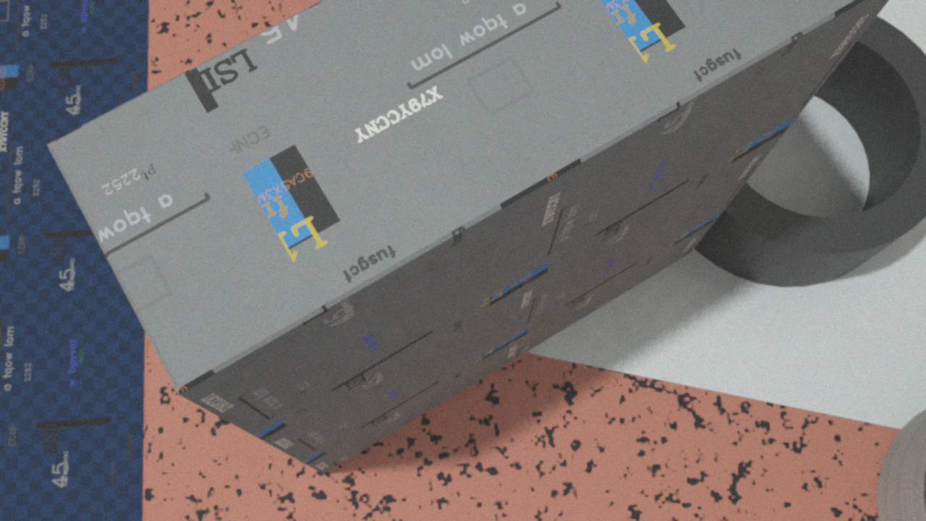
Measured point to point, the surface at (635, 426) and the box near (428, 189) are 0.222 metres apart.
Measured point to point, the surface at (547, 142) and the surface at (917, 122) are 0.235 metres apart.
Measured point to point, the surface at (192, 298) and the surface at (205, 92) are 0.043 metres apart.
